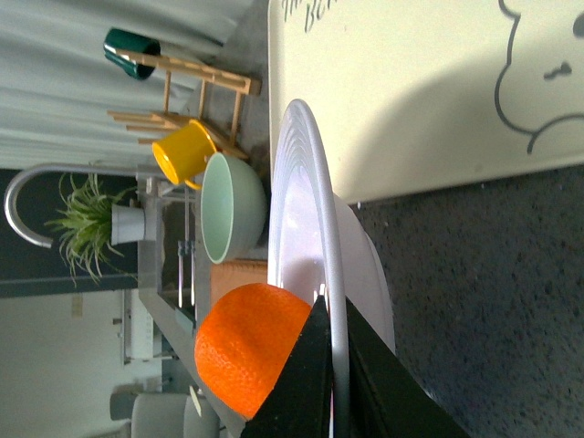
Q: How far is the orange at (241, 341) from where the picture was taken?
A: 16.0 cm
Q: How far is point (429, 311) from where the picture was taken?
A: 22.2 cm
Q: How far is point (303, 203) from where the picture was taken?
A: 21.2 cm
Q: How far is point (500, 140) from where the picture was taken?
A: 17.6 cm
Q: How far is point (370, 384) from where the picture was taken?
A: 6.8 cm
